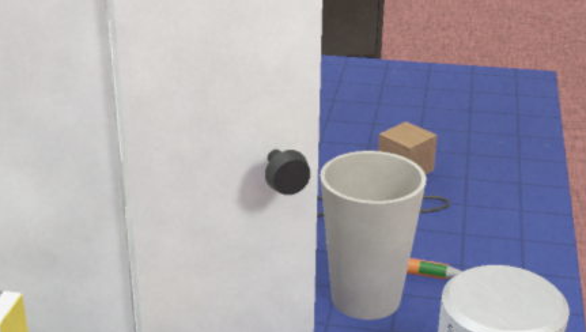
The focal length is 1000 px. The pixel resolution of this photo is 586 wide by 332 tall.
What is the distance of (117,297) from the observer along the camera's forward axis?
0.634 m

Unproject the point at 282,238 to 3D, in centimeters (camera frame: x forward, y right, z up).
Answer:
(64.7, -0.7, -4.7)

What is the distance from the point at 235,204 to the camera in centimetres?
62.0

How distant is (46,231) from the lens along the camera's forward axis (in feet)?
1.998

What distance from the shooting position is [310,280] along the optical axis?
673 mm

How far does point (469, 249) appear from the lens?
33.44 inches

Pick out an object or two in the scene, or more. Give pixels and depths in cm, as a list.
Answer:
- block (409, 144): 93.0 cm
- cup (370, 229): 71.4 cm

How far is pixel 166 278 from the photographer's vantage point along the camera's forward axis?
62.5 cm

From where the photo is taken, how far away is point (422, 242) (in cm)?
85.8

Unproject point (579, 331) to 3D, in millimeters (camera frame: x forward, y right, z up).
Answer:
(757, 212, -123)

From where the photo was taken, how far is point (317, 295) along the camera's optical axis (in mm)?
790
